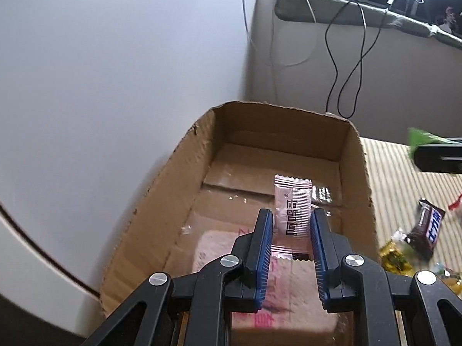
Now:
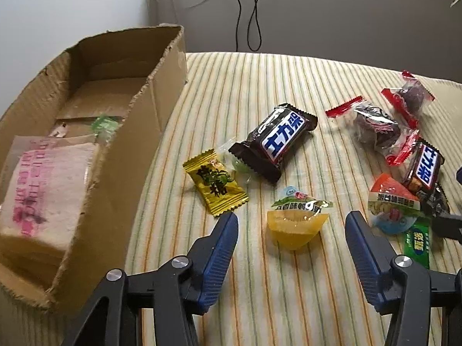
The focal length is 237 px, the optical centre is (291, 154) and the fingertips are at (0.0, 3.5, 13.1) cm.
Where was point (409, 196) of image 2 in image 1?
out of view
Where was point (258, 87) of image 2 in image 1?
[398, 180]
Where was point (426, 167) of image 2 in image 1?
out of view
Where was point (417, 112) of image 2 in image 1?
out of view
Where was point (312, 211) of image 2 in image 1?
[458, 279]
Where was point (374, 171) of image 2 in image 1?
out of view
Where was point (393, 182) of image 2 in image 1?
out of view
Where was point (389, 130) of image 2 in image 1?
out of view
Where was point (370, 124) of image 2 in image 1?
out of view
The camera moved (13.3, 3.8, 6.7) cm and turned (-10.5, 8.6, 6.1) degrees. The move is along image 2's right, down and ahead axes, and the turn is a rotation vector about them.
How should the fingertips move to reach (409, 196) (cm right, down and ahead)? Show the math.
Same point in image 1: out of view, so can't triangulate
Depth ≈ 15.8 cm
Right of the camera ≈ 8.7 cm
Down from the camera ≈ 3.1 cm
Offset = (right, down, depth) - fingertips = (8.7, 3.1, 15.8) - (0.0, 3.5, 13.1) = (8.7, -0.4, 2.7) cm
Between the fingers? no
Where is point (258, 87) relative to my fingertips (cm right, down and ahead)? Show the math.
Same point in image 1: (398, 180)
Lens distortion: too large to triangulate
Depth ≈ 24.6 cm
Right of the camera ≈ -3.5 cm
Down from the camera ≈ -7.2 cm
Offset = (right, down, depth) - fingertips = (-3.5, -7.2, 24.6) - (0.0, 3.5, 13.1) = (-3.5, -10.7, 11.5) cm
Between the fingers? no
